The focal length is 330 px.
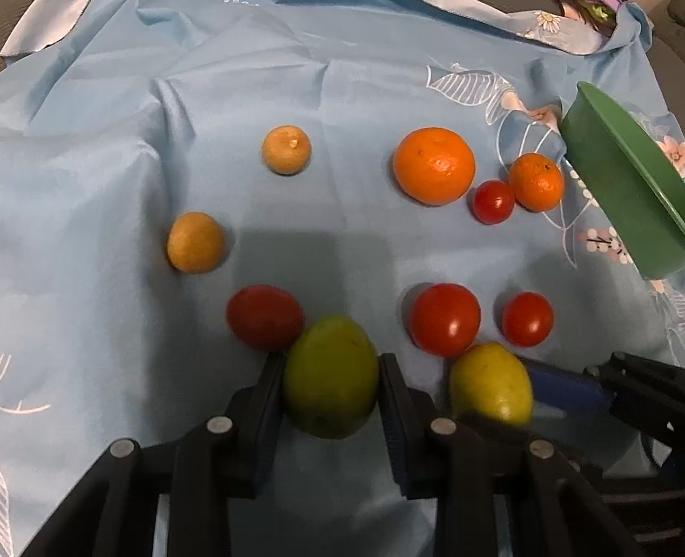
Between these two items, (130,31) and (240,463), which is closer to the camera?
(240,463)

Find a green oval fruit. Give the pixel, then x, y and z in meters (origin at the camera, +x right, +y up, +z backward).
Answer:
(332, 376), at (-0.003, -0.029, -0.096)

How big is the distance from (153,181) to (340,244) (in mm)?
93

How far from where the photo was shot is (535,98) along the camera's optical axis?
1.010 ft

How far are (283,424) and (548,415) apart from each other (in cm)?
12.9

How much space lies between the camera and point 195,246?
122 millimetres

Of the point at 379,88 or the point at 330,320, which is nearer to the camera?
the point at 330,320

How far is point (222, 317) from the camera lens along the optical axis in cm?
13.0

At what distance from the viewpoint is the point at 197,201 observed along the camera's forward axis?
0.154 m

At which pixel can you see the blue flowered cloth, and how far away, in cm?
[92,230], 11.9 cm

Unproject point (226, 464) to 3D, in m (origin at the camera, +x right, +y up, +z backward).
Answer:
(-0.027, -0.043, -0.065)

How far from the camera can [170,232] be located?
0.400ft

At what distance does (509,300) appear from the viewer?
0.544 ft

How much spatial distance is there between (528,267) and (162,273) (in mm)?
194

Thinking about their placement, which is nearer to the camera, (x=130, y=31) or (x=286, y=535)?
(x=286, y=535)

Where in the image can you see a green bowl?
(632, 181)

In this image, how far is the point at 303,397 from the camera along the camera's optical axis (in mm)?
94

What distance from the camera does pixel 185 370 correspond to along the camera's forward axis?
0.104 metres

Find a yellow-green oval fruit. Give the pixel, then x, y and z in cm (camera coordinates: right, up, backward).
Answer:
(491, 384), at (5.6, -3.9, -11.0)

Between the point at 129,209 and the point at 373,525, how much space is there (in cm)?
15.7

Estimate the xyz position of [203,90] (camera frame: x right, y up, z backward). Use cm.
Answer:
(-8.5, 11.7, -16.8)
